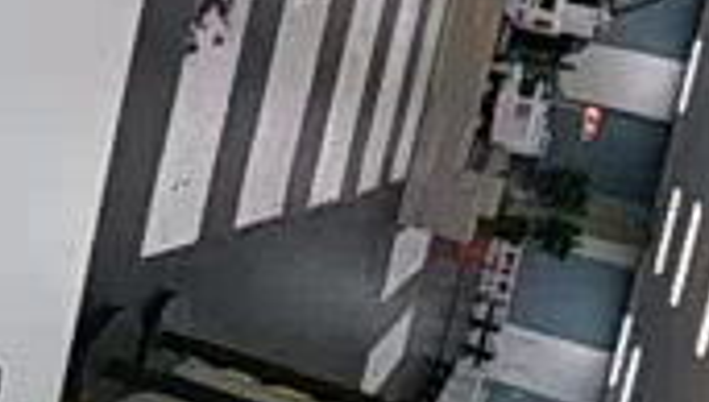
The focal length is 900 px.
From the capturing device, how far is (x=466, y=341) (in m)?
15.332

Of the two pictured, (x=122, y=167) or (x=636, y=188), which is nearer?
(x=122, y=167)

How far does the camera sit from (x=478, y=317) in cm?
1551.1

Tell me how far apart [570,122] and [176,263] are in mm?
12727

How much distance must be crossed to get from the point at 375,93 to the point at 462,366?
10.084 m

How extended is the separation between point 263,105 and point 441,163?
13.187 feet

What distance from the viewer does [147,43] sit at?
2.347m

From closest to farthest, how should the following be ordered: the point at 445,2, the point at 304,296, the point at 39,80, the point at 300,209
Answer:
the point at 39,80 < the point at 300,209 < the point at 304,296 < the point at 445,2

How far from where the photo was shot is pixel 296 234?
14.019 feet

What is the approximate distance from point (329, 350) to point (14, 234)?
5.118 meters

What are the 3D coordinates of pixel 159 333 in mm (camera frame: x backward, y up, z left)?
(-2931, -420, 627)

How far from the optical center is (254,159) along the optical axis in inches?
134.81

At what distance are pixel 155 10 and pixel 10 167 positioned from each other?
1.799 meters

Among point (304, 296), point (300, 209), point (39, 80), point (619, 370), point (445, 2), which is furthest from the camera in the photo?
point (619, 370)

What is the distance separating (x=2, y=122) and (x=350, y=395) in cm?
230.7

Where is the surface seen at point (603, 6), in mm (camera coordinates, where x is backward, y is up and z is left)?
(-9798, 2146, -2722)

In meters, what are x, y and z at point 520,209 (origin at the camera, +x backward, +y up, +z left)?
(-15.292, -0.110, -2.759)

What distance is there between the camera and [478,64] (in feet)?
24.748

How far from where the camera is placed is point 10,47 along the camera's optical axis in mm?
595

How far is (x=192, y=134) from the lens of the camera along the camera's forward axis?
279.2 cm

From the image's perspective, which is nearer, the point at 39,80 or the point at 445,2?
the point at 39,80

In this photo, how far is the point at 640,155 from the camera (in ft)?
48.186

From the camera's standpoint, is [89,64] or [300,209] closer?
[89,64]
